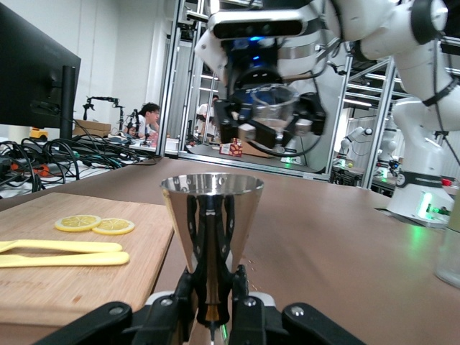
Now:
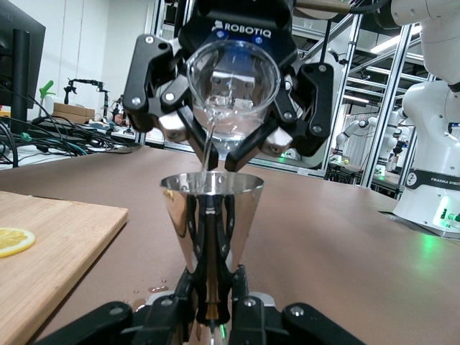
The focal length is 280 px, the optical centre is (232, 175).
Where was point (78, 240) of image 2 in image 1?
[158, 225]
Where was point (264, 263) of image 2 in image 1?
[281, 242]
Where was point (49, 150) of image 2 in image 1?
[92, 164]
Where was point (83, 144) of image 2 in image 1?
[115, 157]
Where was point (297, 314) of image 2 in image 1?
on the gripper
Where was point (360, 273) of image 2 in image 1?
[352, 249]
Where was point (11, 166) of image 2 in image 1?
[75, 178]
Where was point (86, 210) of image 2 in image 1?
[152, 208]
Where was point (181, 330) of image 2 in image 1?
on the gripper
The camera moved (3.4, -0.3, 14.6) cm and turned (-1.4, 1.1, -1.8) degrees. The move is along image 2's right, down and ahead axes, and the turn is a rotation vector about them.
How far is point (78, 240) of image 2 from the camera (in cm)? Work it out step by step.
Same point in image 1: (158, 225)
Lens distortion: small
With the camera's turn undone = (158, 225) rotated by (1.4, -1.1, 1.8) degrees = (151, 216)
Shift in x = 151 - 78 = 73 px
Pixels from centre = 151 - 232 = -81 px
Depth = (focal length * move right - pixels from centre * move ahead) / shift = (280 * 3.4 - (-81) * 14.6) / 73 = (952 - (-1182.6)) / 73 = 2134.6 / 73 = 29.2 cm
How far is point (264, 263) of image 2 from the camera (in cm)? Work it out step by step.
Same point in image 1: (281, 242)
Lens distortion: small
With the camera's turn undone = (281, 242) rotated by (1.4, -1.1, 1.8) degrees = (273, 236)
Shift in y = 236 - 263 = -27 px
Pixels from centre = 236 - 175 = 61 px
Depth = (focal length * move down - pixels from centre * move ahead) / shift = (280 * (-0.3) - 61 * 14.6) / (-27) = (-84 - 890.6) / (-27) = -974.6 / (-27) = 36.1 cm
